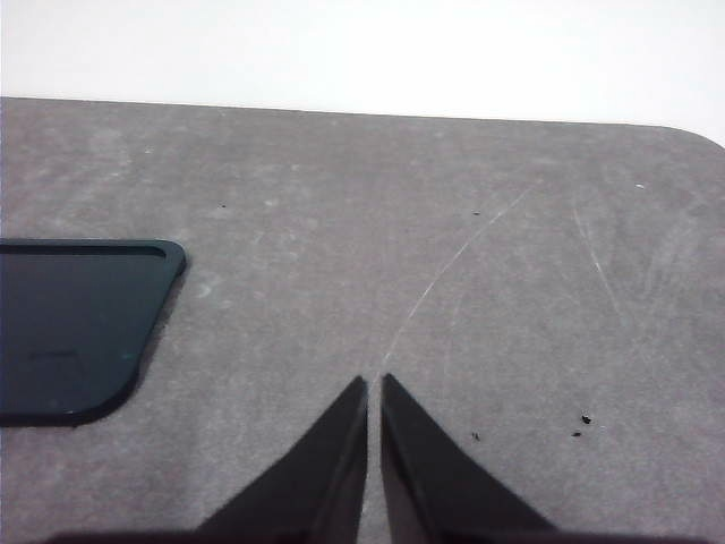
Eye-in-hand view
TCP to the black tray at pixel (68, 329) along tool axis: 0.16m
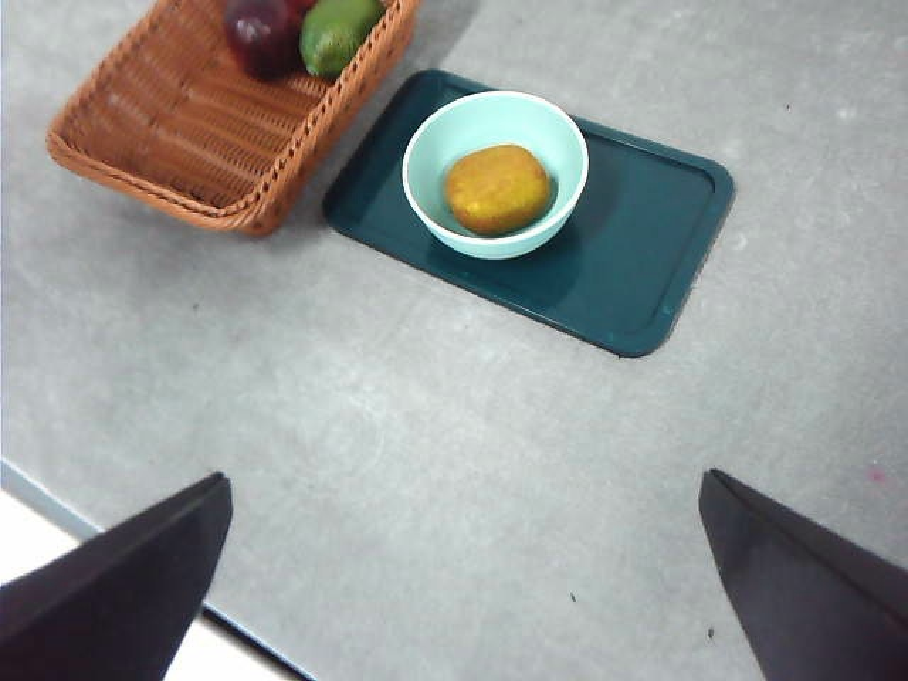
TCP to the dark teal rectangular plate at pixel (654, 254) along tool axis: 0.33m
